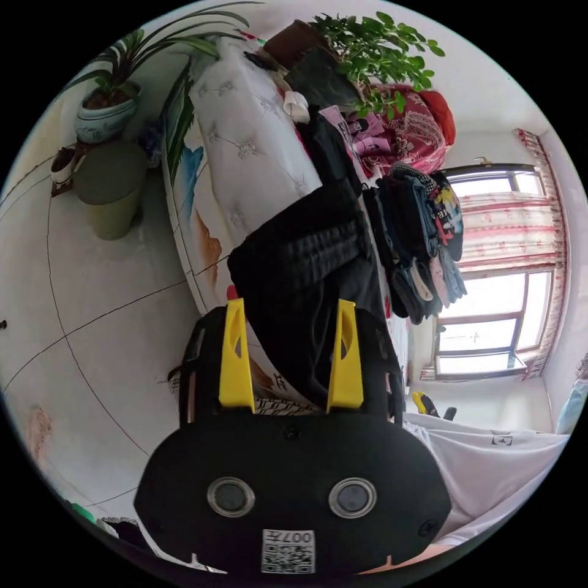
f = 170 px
1. How far away from the viewer does the spot at pixel [152, 264] sit?
A. 510.3 centimeters B. 64.0 centimeters C. 255.5 centimeters D. 127.9 centimeters
B
2. which is deeper the spot at pixel [334, 403] or the spot at pixel [258, 204]
A. the spot at pixel [334, 403] B. the spot at pixel [258, 204]
B
3. What's the distance from my viewpoint to the spot at pixel [427, 292]?
A. 342.7 centimeters B. 121.1 centimeters C. 72.0 centimeters D. 203.7 centimeters
C
4. Find the depth of the spot at pixel [158, 199].
A. 29.6 centimeters B. 134.7 centimeters C. 63.1 centimeters
C
